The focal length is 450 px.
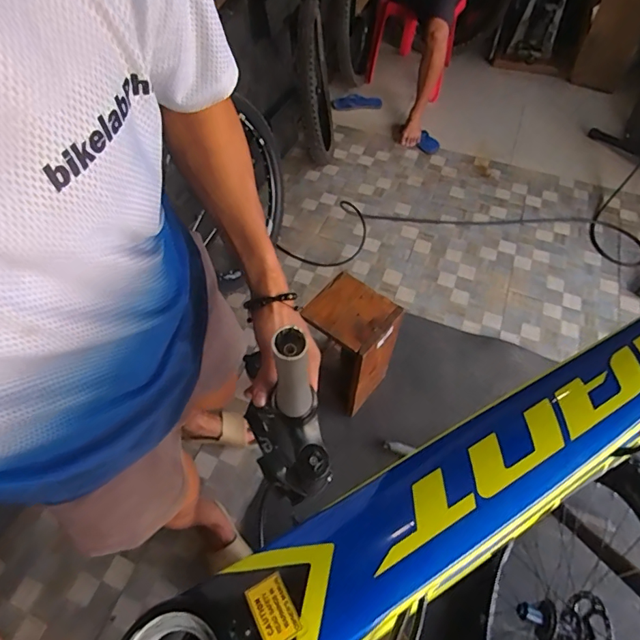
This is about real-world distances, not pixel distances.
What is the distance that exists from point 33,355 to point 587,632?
103.7 cm

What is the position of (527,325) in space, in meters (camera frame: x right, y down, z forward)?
(0.788, 0.019, 1.735)

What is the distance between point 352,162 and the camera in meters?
2.291

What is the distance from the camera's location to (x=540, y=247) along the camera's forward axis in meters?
1.992

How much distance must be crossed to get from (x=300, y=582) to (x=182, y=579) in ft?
4.135

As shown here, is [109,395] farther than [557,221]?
No

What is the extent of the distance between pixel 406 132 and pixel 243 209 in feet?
6.989

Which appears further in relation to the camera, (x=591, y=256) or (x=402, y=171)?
(x=402, y=171)

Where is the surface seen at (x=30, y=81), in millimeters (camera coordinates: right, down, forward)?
(-131, -108, 197)

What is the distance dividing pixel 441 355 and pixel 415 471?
4.937 ft

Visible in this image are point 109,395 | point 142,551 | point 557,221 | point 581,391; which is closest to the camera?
point 581,391

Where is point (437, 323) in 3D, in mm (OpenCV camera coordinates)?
(450, 12, 1739)

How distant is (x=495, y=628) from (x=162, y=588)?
865 millimetres

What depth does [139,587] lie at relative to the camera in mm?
1212

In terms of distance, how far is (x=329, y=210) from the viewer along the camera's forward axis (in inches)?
82.73

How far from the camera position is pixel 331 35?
2322 mm

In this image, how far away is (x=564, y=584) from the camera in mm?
1175

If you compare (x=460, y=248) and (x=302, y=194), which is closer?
(x=460, y=248)

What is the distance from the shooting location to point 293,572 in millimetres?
200

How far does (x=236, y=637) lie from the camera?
0.606ft

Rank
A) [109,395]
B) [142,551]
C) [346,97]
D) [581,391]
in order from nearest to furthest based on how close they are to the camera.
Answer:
[581,391], [109,395], [142,551], [346,97]

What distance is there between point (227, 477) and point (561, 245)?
169.6 centimetres

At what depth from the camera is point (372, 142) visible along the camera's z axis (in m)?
2.415
